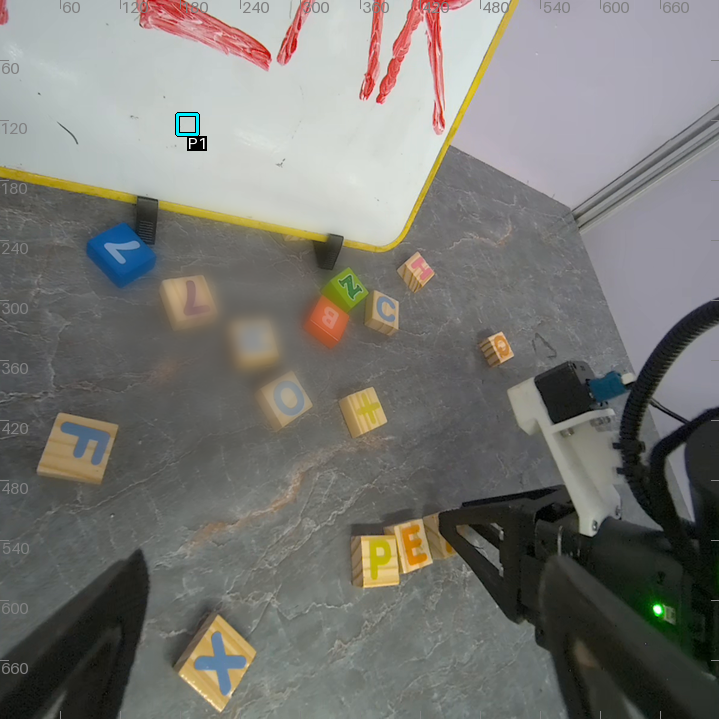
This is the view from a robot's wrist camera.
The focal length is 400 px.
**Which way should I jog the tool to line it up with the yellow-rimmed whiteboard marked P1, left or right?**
left

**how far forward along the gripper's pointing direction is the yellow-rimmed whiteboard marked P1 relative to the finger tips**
0.239 metres

